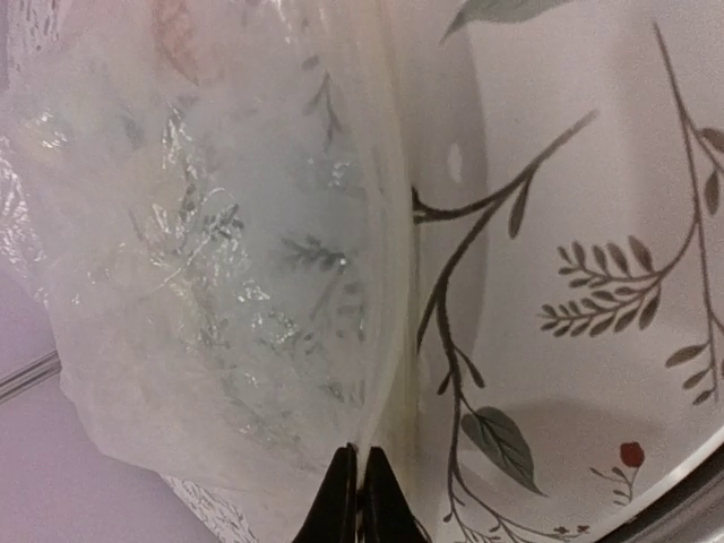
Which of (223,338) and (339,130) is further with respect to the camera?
(223,338)

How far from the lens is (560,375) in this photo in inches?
2.74

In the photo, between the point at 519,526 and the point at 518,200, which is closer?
the point at 518,200

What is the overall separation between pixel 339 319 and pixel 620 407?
7.2 cm

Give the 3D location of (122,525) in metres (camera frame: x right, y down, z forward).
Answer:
(-0.352, 0.387, 0.412)

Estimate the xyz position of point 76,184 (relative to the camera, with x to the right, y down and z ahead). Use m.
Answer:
(-0.157, -0.045, 0.172)

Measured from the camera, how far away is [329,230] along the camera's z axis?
0.300 ft

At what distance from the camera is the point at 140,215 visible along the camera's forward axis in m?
0.145

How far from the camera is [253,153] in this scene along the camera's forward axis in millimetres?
97

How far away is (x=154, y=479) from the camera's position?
491 mm

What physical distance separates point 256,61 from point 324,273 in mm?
57

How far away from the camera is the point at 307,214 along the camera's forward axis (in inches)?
3.70

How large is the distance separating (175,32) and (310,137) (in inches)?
2.59

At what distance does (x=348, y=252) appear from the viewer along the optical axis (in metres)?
0.091

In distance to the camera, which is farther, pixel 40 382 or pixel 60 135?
pixel 40 382

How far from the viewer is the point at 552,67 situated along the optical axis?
51mm

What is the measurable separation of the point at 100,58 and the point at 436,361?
0.181 meters

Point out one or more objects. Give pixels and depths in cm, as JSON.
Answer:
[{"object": "zip-top bag", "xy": [215, 249], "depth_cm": 12.3}]
